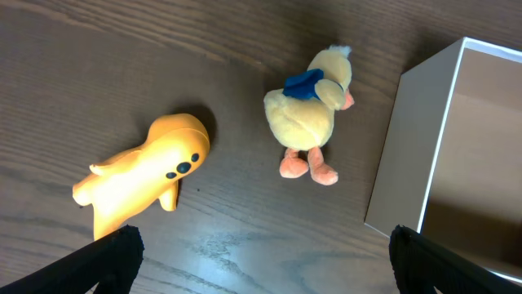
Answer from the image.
To make the orange toy's bounding box enclose the yellow plush duck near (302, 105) as well, do you extend it on the right or left side?
right
Sweeping your eyes right to left across the picture, which one do you see second, the yellow plush duck or the orange toy?
the orange toy
